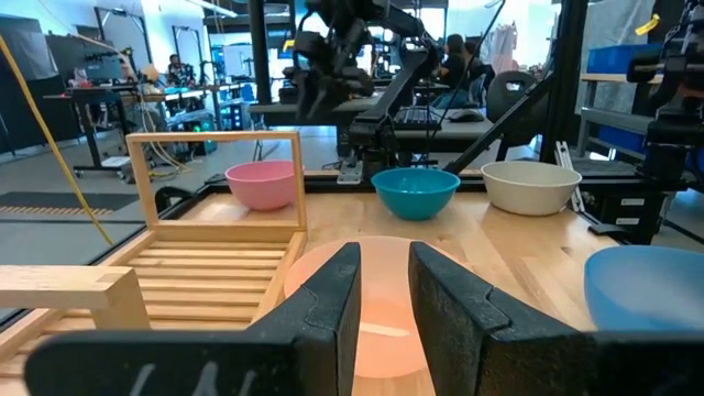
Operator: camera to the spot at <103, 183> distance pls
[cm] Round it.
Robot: 352 centimeters
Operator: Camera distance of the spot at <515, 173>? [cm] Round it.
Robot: 70 centimeters
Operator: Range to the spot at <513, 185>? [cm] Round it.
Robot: 60 centimeters
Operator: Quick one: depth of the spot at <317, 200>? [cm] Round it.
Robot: 72 centimeters
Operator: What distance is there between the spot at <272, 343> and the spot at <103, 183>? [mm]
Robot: 4294 millimeters
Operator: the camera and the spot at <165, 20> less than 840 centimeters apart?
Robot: Yes
